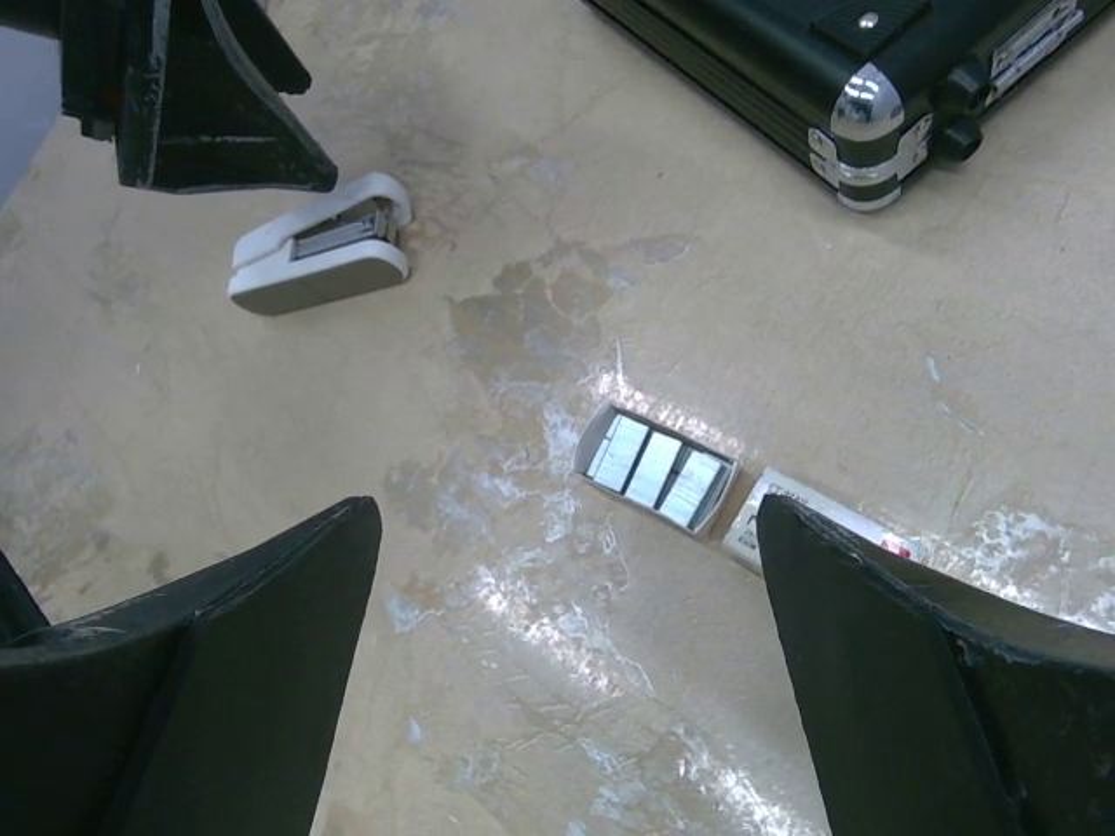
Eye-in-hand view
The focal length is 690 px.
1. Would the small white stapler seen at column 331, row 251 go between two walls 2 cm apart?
Nope.
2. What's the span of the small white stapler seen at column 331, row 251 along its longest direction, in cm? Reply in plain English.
About 9.7 cm, I think.
